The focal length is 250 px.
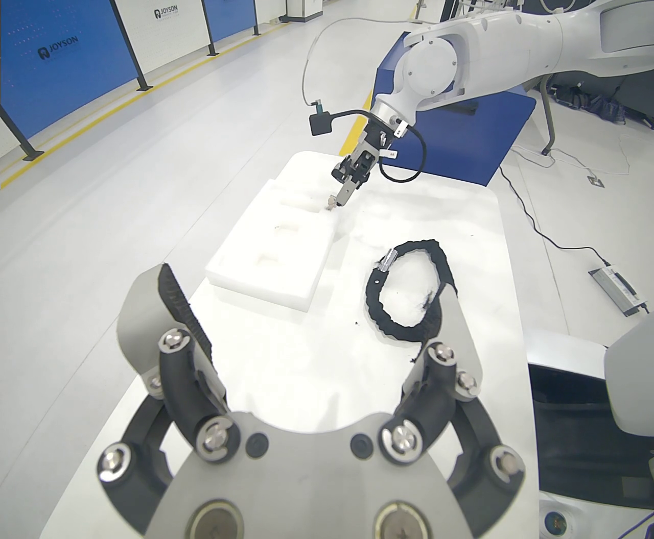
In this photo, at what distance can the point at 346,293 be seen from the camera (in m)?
0.469

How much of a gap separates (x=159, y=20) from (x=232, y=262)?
394.3cm

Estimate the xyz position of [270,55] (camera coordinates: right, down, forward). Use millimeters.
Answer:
(-614, -3122, 3342)

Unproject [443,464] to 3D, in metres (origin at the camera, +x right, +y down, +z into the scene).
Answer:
(0.173, 0.253, 0.308)

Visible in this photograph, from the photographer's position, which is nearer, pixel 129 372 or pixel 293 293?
pixel 293 293

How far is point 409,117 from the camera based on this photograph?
382 millimetres

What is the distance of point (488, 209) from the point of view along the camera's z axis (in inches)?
24.45

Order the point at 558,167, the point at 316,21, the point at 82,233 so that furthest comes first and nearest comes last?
the point at 316,21 > the point at 558,167 > the point at 82,233

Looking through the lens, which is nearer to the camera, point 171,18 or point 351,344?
point 351,344

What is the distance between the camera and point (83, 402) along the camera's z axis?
2.951 ft

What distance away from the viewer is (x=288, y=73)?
2.899 metres

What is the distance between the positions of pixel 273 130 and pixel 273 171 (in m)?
0.594

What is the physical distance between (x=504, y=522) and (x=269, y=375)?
361 mm

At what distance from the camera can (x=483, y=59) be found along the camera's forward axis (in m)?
0.327

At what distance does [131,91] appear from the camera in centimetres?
256.7

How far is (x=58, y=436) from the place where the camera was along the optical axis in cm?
81.8

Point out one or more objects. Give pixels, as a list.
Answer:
- chain (391, 323)

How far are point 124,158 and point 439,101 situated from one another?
2.338 m
